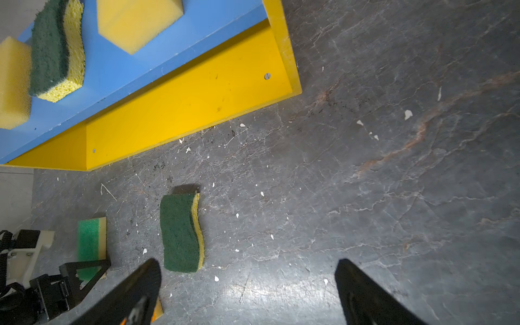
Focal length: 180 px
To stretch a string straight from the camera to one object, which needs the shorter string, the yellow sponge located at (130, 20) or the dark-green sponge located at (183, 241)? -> the yellow sponge
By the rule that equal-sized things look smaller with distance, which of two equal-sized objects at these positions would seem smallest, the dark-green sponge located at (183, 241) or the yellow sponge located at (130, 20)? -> the dark-green sponge
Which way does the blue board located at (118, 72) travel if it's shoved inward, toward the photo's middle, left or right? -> right
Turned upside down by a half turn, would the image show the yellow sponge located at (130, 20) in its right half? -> yes
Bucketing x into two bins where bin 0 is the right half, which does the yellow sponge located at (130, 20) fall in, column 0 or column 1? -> column 1
